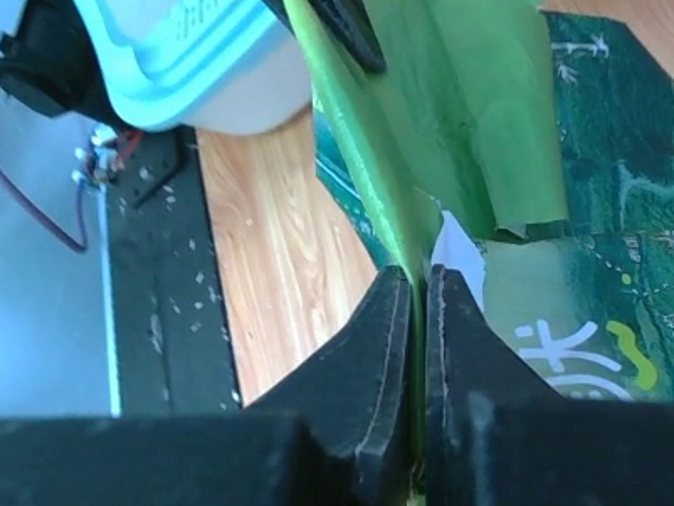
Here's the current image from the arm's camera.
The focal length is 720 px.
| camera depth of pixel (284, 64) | 17 in |
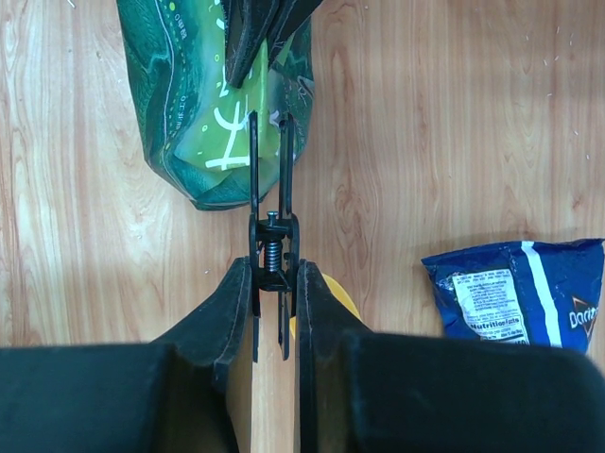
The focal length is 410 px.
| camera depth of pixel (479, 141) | 16 in |
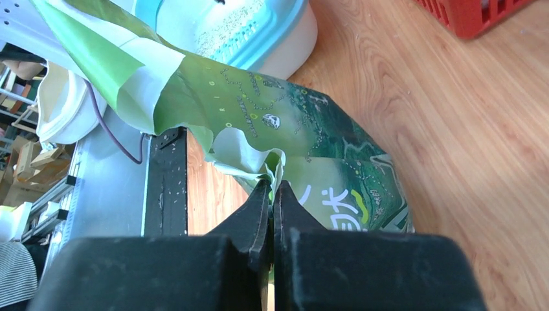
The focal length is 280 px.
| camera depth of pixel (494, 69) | 11 in |
